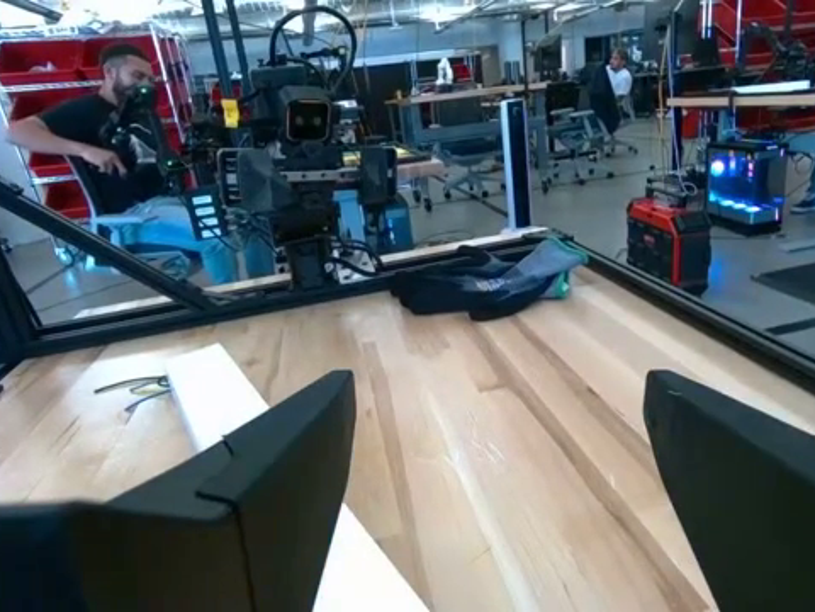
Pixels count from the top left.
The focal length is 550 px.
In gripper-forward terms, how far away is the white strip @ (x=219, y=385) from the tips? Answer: To be level with the white strip @ (x=219, y=385), the gripper must still advance 31.1 centimeters.
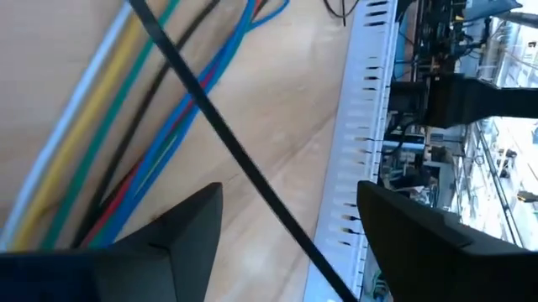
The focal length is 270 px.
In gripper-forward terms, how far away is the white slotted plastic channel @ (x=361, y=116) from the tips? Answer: To be level with the white slotted plastic channel @ (x=361, y=116), the gripper must still advance 19.6 centimeters.
